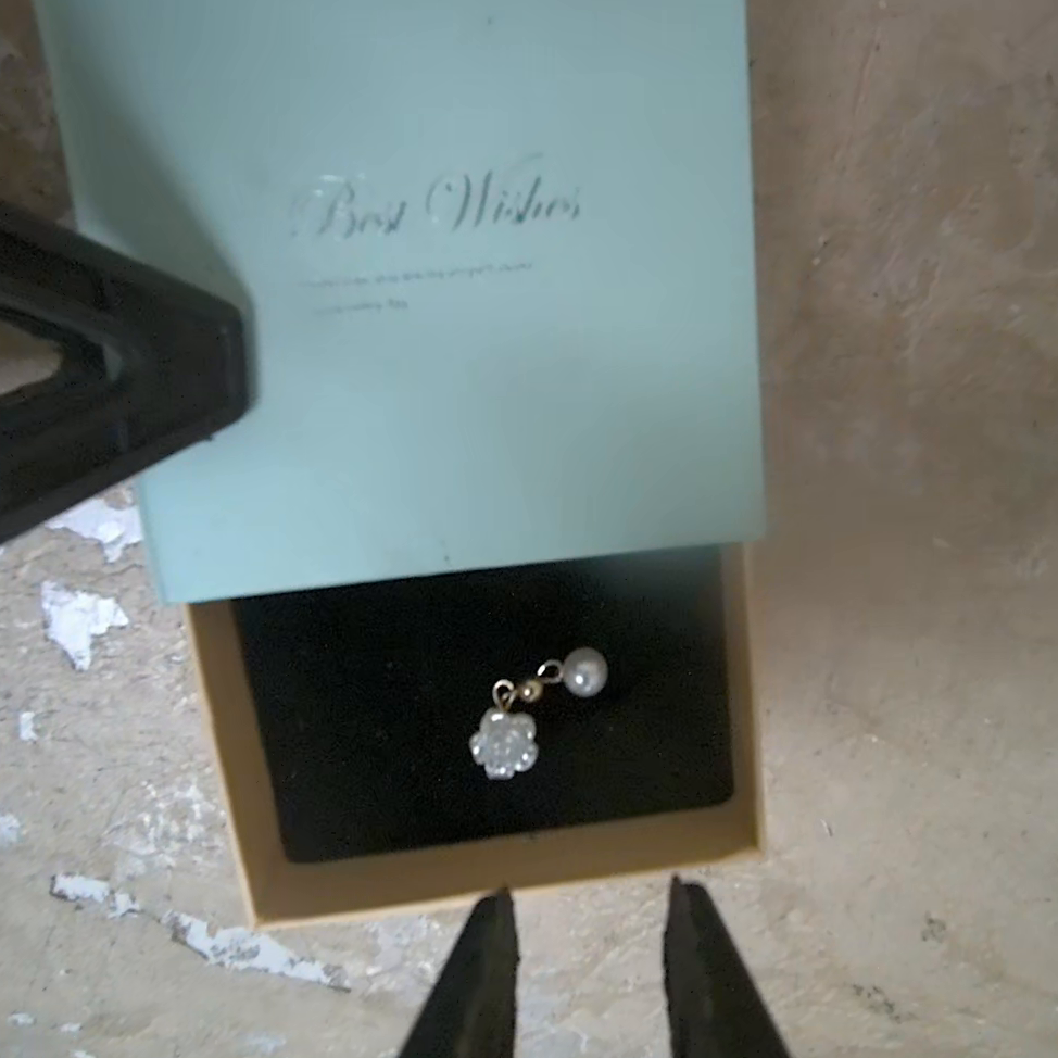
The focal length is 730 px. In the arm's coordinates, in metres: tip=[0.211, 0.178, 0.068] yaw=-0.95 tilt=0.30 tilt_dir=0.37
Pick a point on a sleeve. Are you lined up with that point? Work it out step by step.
Sleeve: at (431, 323)
Going straight down, the gripper lands at: (574, 780)
Gap right in the picture ≈ -0.021 m
Gap up in the picture ≈ 0.073 m
Picture right, in the arm's axes = (cos(yaw), sin(yaw)) = (cos(-0.95), sin(-0.95)) = (0.582, -0.813)
Picture up, in the arm's axes = (-sin(yaw), cos(yaw)) = (0.813, 0.582)
Move = gap right * picture right + gap up * picture up = -0.021 * (0.582, -0.813) + 0.073 * (0.813, 0.582) = (0.047, 0.060) m
Goal = tip + move = (0.211, 0.178) + (0.047, 0.060) = (0.258, 0.238) m
Distance to move = sqrt(0.047^2 + 0.060^2) = 0.076 m
Lined up (within 0.02 m)? 0.076 >= 0.02, so no
